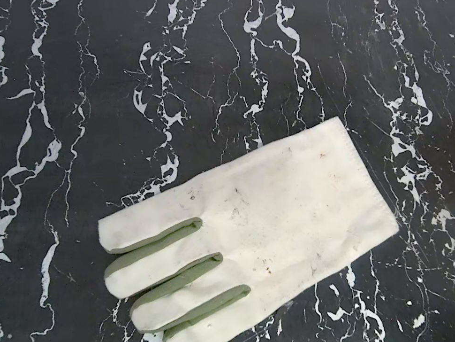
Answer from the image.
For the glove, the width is 5.3 inches.
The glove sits 11.4 inches from the camera.
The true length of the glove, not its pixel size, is 9.9 inches.
